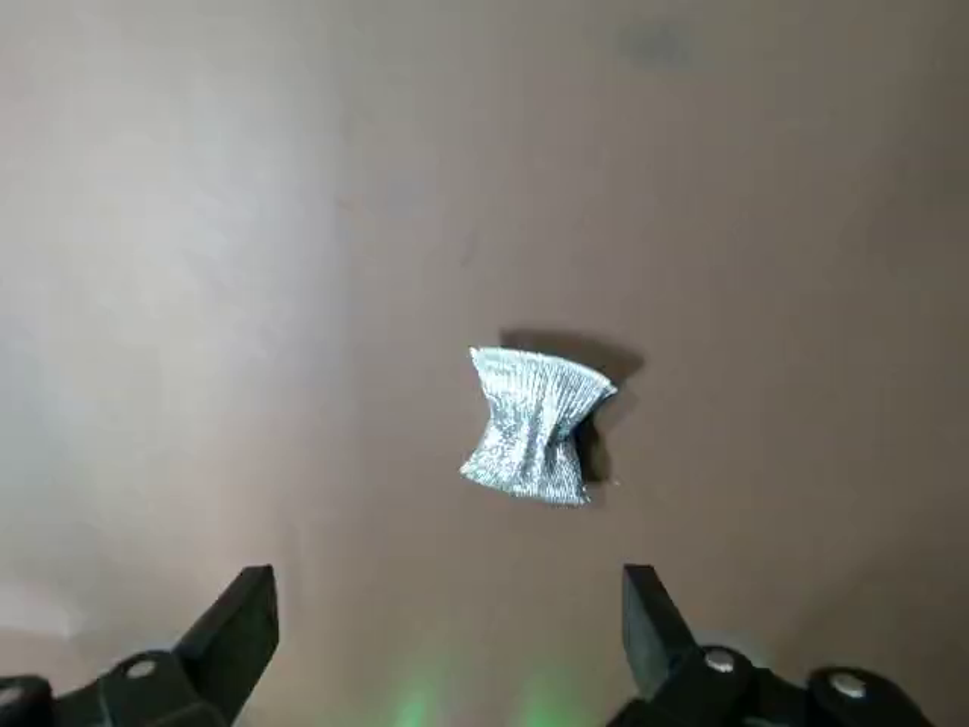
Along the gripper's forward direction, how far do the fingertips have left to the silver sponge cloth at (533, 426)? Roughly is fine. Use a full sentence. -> The along-axis distance from the fingertips to the silver sponge cloth works out to 0.20 meters.
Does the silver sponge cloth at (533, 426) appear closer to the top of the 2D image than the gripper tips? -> Yes.
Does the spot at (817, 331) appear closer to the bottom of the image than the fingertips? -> No.
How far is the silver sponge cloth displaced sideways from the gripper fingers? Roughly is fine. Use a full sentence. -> The lateral offset of the silver sponge cloth from the gripper fingertips is 0.04 meters to the right.
